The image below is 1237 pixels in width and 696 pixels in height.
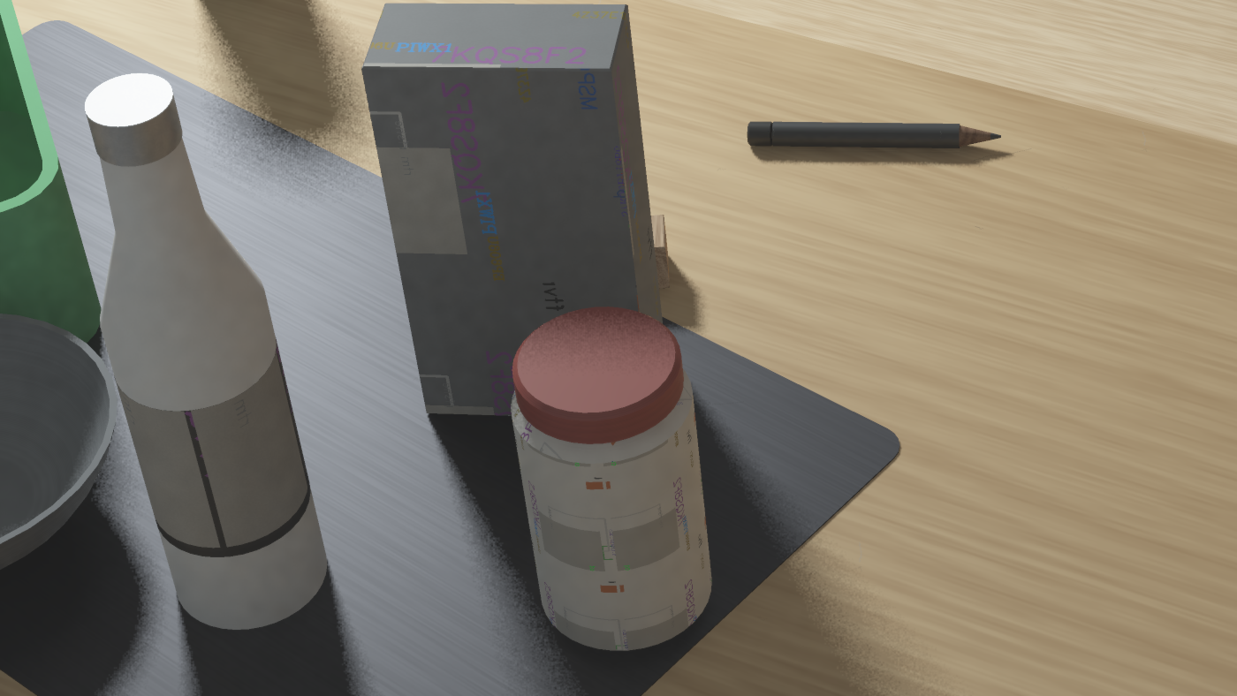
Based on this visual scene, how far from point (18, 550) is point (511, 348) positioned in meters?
0.21

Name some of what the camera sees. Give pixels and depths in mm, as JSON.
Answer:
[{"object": "bottle", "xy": [200, 376], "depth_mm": 984}, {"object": "box", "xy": [507, 180], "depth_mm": 1062}]

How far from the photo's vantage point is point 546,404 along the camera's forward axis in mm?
967

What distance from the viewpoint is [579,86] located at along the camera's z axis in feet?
3.37

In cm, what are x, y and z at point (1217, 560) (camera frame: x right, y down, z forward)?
(22.6, 8.0, 105.0)

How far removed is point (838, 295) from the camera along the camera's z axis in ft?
3.89

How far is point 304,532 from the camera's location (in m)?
1.06

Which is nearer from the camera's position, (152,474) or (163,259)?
(163,259)

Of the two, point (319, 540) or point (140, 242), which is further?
point (319, 540)

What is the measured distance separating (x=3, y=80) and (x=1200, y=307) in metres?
0.57

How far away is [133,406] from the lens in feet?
3.29

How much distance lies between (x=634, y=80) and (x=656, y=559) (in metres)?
0.19

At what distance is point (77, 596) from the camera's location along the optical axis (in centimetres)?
109.1

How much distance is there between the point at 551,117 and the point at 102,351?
27.1 cm

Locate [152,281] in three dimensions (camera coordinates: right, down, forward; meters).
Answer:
(-0.162, -0.023, 0.968)

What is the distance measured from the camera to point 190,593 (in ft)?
3.50

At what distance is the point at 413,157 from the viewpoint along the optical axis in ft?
3.48

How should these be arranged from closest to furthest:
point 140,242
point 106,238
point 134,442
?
1. point 140,242
2. point 134,442
3. point 106,238
